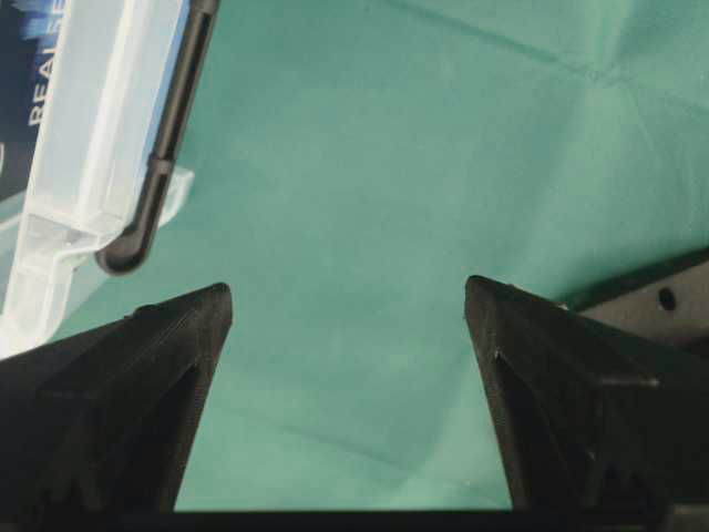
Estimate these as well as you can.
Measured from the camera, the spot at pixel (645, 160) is 295 mm away.
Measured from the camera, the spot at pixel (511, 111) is 293 mm away.
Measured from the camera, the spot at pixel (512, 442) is 130 mm away.
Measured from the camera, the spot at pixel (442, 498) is 376 mm away.
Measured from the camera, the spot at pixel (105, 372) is 102 mm away.
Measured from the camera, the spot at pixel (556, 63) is 284 mm away.
